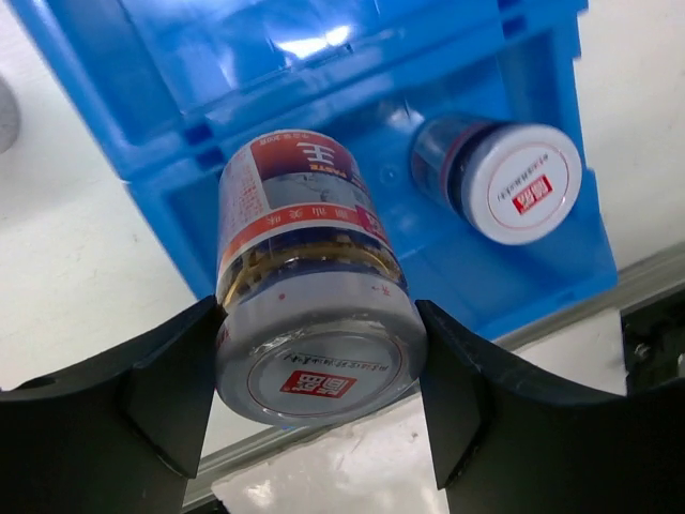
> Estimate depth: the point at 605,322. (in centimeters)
Maybe 38 centimeters.
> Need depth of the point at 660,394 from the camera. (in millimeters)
The point at 660,394 sits about 40 millimeters away.
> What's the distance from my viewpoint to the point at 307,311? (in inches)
It's about 4 inches away.
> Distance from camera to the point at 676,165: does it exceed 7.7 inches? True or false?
True
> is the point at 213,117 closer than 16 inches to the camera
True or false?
True
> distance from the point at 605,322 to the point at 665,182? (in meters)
That's roughly 0.13 meters.
